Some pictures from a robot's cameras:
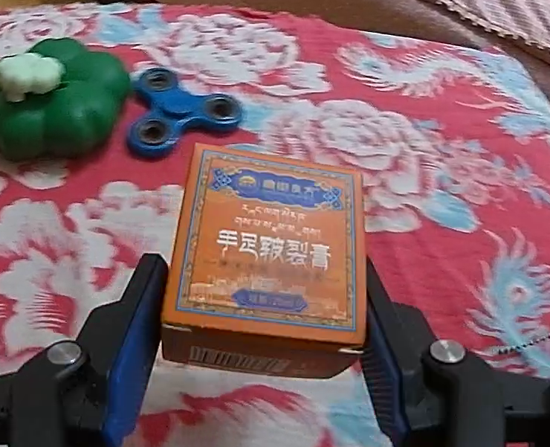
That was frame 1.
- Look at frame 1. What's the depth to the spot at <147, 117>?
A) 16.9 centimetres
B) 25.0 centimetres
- B
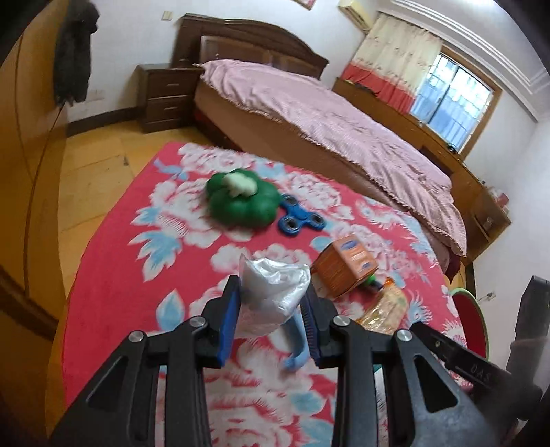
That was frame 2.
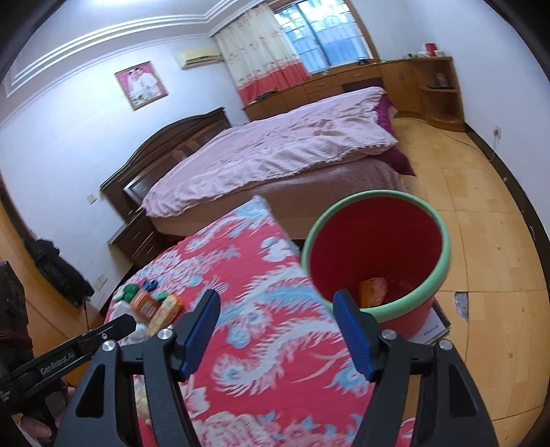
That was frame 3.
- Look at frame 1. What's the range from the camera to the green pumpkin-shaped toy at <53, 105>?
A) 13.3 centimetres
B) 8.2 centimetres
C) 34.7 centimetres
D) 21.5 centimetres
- D
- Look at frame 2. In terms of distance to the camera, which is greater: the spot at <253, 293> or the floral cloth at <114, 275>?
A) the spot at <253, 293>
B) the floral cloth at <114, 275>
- B
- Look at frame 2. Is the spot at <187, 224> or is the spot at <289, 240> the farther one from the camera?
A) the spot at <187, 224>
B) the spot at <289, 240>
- B
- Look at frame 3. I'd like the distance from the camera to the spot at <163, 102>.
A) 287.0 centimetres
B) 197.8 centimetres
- B
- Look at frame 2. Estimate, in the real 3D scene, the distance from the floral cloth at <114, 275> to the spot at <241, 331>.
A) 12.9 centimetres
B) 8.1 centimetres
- A
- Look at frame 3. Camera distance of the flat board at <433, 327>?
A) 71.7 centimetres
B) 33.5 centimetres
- B
